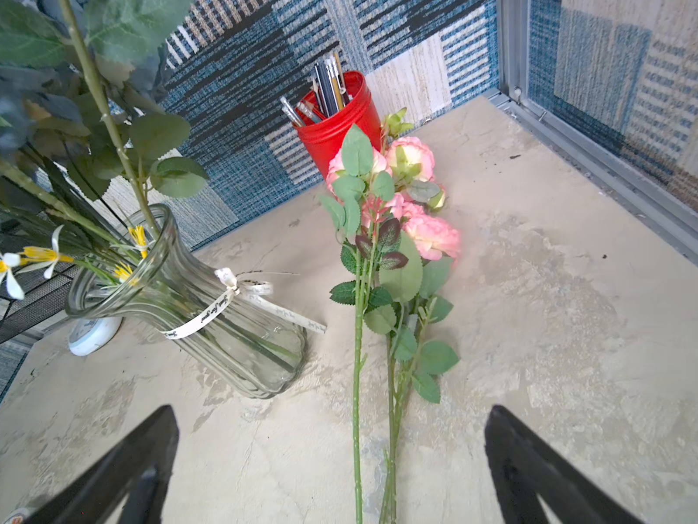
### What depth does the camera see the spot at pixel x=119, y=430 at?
16.7 inches

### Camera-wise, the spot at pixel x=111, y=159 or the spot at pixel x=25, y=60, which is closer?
the spot at pixel x=25, y=60

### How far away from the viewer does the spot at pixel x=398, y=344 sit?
11.1 inches

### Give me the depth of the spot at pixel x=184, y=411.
15.5 inches

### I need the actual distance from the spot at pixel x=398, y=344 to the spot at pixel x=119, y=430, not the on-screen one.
17.2 inches

